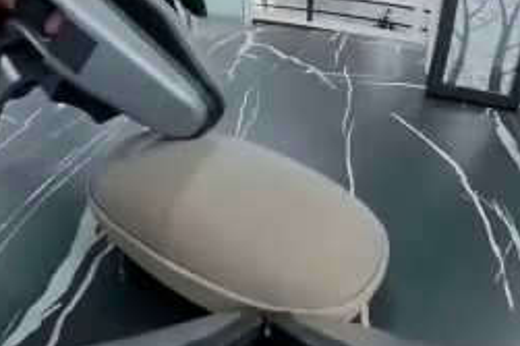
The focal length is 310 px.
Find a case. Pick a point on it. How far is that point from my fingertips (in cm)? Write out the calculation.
Where the fingertips would meet: pixel (253, 311), depth ≈ 10.7 cm
Case: pixel (233, 226), depth ≈ 12.6 cm
Ahead = object depth - fingertip depth = 12.6 - 10.7 = 1.9 cm
Right of the fingertips ≈ -0.9 cm
Down from the fingertips ≈ -2.7 cm
Distance = √(ahead² + right² + down²) = √(1.9² + (-0.9)² + (-2.7)²) = 3.4 cm
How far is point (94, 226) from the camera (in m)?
0.181
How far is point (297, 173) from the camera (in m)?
0.140
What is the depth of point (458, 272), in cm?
15.3
